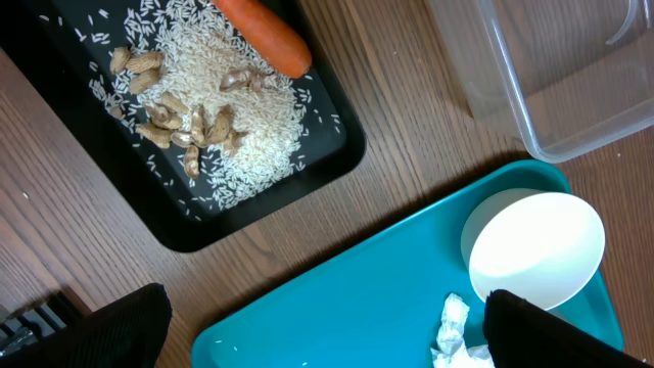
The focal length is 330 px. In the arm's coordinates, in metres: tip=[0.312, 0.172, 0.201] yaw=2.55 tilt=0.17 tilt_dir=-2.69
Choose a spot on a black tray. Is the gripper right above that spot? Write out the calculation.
Black tray: pixel (44, 47)
Spot straight below the gripper: (307, 150)
Error right in the picture ≈ -0.195 m
Error up in the picture ≈ 0.080 m
Picture right, in the arm's axes = (cos(yaw), sin(yaw)) = (cos(2.55), sin(2.55)) = (-0.830, 0.558)
Picture up, in the arm's axes = (-sin(yaw), cos(yaw)) = (-0.558, -0.830)
Move = error right · picture right + error up · picture up = -0.195 · (-0.830, 0.558) + 0.080 · (-0.558, -0.830) = (0.117, -0.175) m
Goal = tip + move = (0.312, 0.172) + (0.117, -0.175) = (0.429, -0.003) m
Length of the move = √(0.117² + (-0.175)²) = 0.211 m
Lined up (within 0.02 m)? 0.211 ≥ 0.02, so no
